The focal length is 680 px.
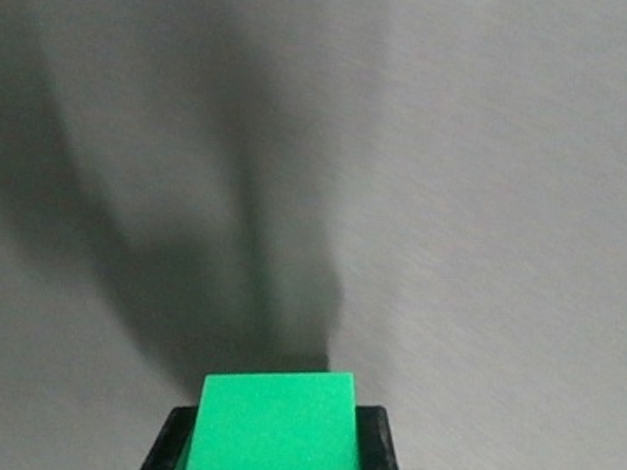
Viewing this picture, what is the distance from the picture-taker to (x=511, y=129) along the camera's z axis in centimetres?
14.7

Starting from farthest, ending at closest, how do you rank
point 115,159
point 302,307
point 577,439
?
1. point 577,439
2. point 302,307
3. point 115,159

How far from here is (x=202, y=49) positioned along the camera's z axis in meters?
0.131

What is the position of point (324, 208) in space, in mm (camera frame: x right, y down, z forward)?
(3, -6, 152)

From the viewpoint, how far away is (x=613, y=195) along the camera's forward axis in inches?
6.24

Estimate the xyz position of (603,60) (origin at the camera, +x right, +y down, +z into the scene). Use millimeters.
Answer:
(62, -37, 141)

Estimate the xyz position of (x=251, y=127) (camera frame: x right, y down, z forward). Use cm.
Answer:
(-1.3, -2.2, 14.1)

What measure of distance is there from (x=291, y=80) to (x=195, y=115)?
0.021 meters

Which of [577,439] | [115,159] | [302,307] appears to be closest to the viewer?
[115,159]

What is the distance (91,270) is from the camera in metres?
0.153

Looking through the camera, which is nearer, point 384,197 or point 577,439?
point 384,197

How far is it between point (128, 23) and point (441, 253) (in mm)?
86

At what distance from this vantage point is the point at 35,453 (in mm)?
178

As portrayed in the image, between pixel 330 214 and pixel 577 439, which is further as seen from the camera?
pixel 577 439

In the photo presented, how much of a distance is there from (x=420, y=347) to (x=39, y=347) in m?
0.094

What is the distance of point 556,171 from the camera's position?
15.4 centimetres

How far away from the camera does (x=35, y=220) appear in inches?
5.74

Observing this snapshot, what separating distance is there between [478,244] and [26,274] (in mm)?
104

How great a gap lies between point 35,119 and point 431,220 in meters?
0.088

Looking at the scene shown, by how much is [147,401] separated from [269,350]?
3.4 cm

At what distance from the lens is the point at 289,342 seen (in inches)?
6.67

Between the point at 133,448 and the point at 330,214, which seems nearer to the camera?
the point at 330,214

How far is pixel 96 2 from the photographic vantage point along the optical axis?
125mm
